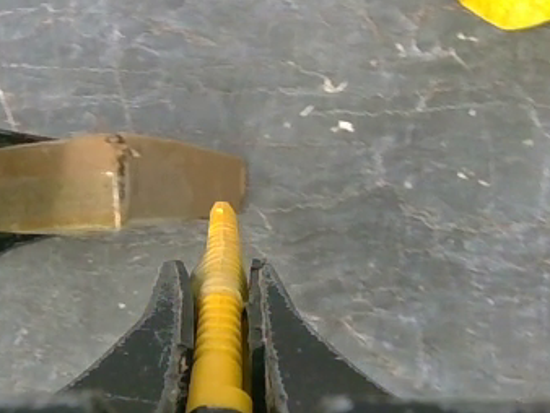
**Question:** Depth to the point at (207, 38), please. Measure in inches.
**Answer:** Approx. 14.7 inches.

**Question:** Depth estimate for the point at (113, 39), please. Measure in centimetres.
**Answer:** Approx. 39.3 centimetres.

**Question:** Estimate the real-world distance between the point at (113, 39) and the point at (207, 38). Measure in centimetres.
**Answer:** Approx. 6.4 centimetres.

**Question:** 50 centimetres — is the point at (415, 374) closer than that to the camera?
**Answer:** Yes.

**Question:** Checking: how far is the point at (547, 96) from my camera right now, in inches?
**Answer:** Approx. 12.4 inches.

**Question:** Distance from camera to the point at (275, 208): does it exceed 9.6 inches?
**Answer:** Yes.

